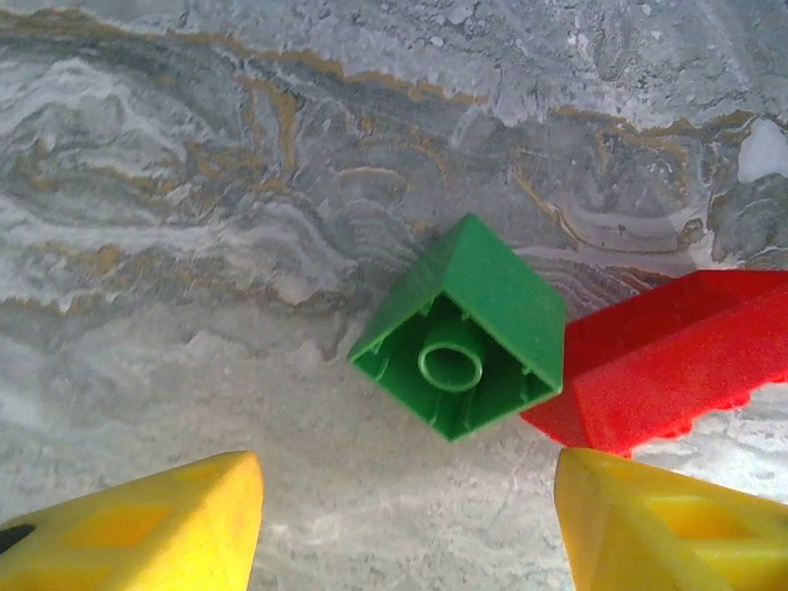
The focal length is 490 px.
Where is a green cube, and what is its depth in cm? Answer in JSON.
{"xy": [463, 341], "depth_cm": 9.5}
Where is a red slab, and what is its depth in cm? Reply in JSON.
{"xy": [680, 351], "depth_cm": 9.6}
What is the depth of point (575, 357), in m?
0.100
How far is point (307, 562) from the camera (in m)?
0.114
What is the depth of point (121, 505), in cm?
7.0
